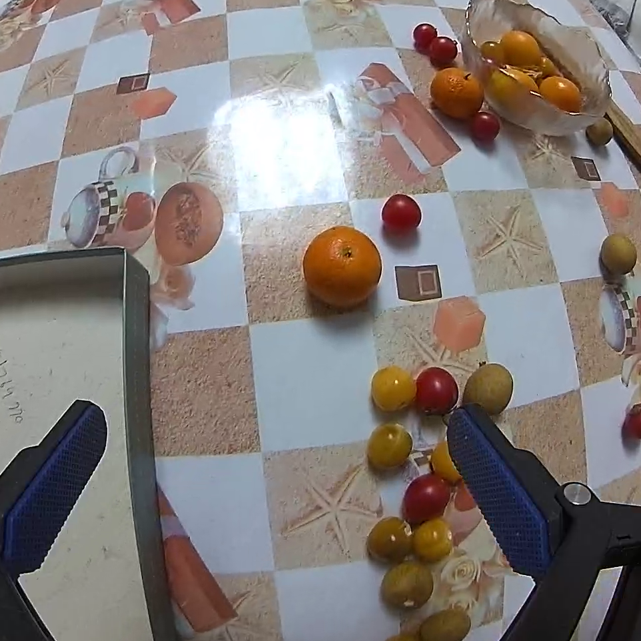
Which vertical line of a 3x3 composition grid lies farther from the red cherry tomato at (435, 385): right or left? Left
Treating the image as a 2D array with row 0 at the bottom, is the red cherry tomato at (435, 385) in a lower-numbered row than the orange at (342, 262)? Yes
